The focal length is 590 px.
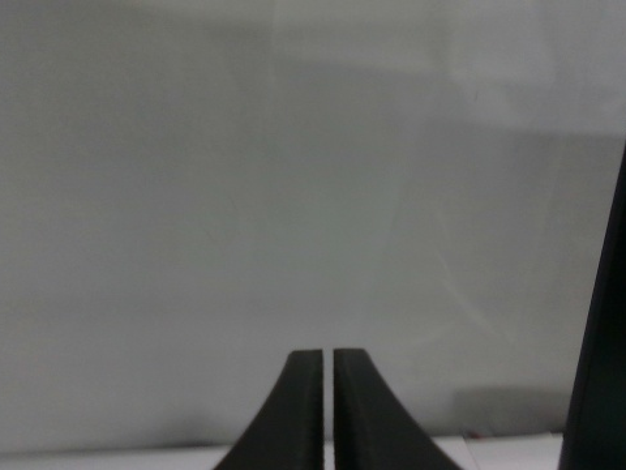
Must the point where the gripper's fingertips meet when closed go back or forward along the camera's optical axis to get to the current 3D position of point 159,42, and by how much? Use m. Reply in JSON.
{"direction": "forward", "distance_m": 0.367}

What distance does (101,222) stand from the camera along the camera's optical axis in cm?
53.8

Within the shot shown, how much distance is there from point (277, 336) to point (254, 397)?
0.267 feet

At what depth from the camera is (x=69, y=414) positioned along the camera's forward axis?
0.611 m

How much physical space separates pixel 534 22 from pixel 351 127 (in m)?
0.194

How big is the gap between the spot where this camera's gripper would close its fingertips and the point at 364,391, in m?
0.024

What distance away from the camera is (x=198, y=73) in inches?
19.76

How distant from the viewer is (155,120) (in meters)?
0.511

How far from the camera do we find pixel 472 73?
1.839ft

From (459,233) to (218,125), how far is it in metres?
0.282

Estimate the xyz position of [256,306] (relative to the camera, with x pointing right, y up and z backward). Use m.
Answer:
(-0.059, -0.074, -0.609)

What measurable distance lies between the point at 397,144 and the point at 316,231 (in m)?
0.116

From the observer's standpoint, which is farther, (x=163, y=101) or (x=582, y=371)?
(x=163, y=101)

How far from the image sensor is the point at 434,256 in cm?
64.0

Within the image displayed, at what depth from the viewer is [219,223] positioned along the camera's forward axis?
0.563 meters

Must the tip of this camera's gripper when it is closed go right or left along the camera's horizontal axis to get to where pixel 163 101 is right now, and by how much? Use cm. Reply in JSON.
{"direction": "left", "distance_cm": 13.3}

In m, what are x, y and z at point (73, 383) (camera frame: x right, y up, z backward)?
(-0.244, -0.151, -0.598)

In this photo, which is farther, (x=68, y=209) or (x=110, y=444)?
(x=110, y=444)

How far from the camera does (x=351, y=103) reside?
1.783ft

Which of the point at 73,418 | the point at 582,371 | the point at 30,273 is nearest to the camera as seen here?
the point at 582,371

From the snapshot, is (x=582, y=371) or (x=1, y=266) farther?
(x=1, y=266)

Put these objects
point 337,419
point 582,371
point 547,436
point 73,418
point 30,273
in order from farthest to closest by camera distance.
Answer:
1. point 547,436
2. point 73,418
3. point 30,273
4. point 582,371
5. point 337,419

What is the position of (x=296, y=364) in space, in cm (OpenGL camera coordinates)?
(-0.3, -2.4, -10.8)

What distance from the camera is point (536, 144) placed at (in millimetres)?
612

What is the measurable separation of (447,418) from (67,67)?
0.578 meters

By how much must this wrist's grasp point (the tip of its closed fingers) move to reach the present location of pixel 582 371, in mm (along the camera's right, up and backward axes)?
(195, -69, -326)

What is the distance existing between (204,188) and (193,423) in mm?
275
